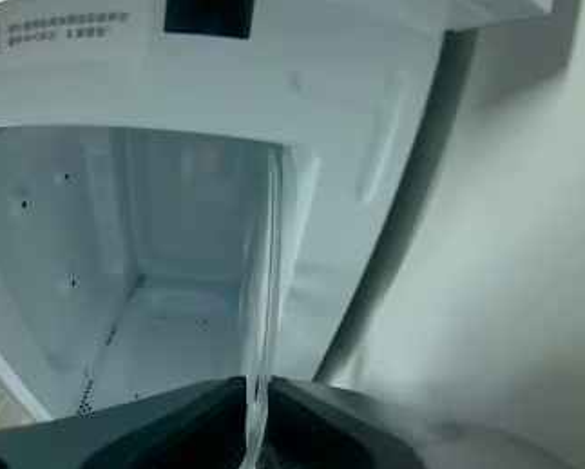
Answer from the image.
Figure out whether the surface at (484, 212) or the surface at (105, 259) is nearer the camera.
surface at (484, 212)

hey which is further back, the surface at (196, 321) or the surface at (475, 38)
surface at (196, 321)

From the camera, how far is the surface at (343, 75), in cm?
7.0

Looking at this photo, is the surface at (13, 341) farther from the camera than the surface at (471, 277)? (yes/no)
Yes.

